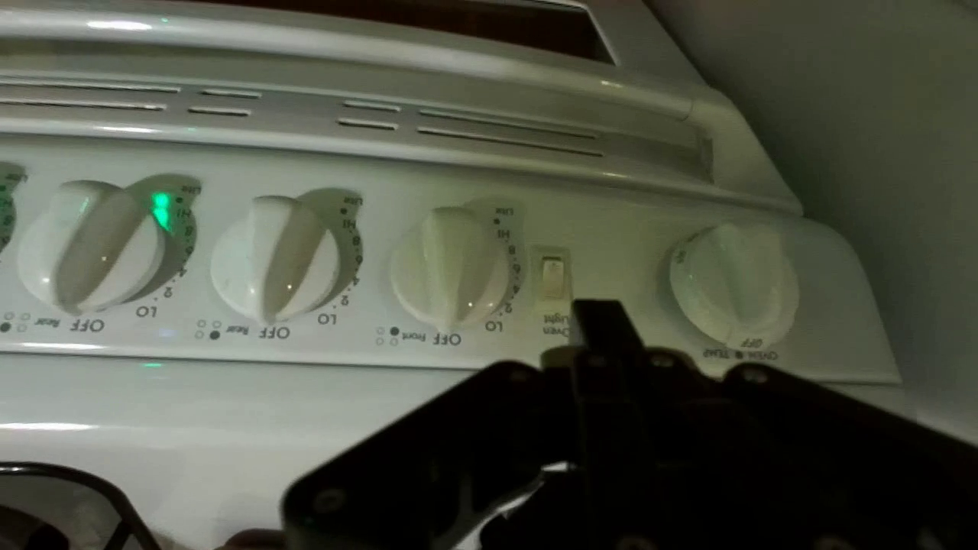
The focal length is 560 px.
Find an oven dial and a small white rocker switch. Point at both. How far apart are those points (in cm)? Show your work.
Oven dial: pixel (733, 283), depth ~ 24.3 cm
Small white rocker switch: pixel (552, 278), depth ~ 25.5 cm
Difference in the image plane ~ 7.7 cm
Depth difference = 25.5 - 24.3 = 1.2 cm
Straight-line distance = sqrt(difference in the image plane**2 + depth difference**2) = sqrt(7.7**2 + 1.2**2) = 7.8 cm
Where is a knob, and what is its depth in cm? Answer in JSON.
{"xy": [449, 268], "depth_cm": 22.3}
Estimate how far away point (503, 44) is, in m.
0.281
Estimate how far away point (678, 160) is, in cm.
33.6
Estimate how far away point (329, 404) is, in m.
0.221
